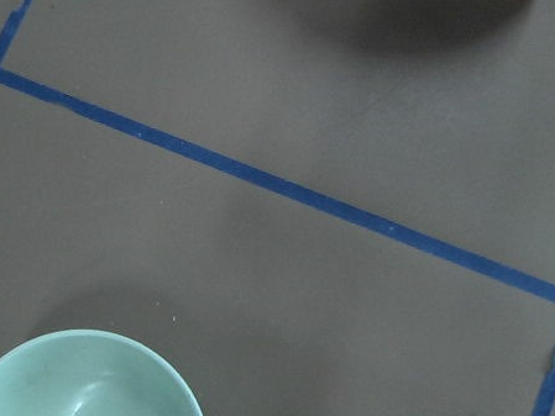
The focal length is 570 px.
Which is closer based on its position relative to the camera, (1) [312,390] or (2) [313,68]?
(1) [312,390]

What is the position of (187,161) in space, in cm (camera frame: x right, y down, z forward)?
(-5.7, -3.0, 36.3)

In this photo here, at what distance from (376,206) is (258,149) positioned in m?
0.082

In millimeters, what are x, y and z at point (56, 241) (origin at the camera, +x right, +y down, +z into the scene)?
(-139, 21, 356)

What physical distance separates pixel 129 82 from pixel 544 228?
276 millimetres

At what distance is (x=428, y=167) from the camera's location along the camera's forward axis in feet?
1.172

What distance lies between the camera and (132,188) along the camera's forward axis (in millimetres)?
360

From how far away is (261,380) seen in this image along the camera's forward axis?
0.338m

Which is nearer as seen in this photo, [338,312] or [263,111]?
[338,312]

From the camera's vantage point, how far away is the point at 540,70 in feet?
1.203

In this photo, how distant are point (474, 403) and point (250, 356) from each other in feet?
0.438

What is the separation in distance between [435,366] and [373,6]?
0.231 m

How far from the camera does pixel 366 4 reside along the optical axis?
14.89 inches

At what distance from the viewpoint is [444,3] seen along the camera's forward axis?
1.236ft

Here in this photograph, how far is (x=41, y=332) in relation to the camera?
34.7 centimetres

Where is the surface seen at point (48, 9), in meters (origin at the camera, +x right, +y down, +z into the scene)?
(-0.153, -0.133, 0.384)

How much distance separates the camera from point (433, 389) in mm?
333

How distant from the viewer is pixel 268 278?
13.70 inches

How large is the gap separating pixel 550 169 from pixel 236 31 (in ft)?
0.711

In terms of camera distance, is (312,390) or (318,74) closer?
(312,390)

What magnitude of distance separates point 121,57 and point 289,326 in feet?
0.673
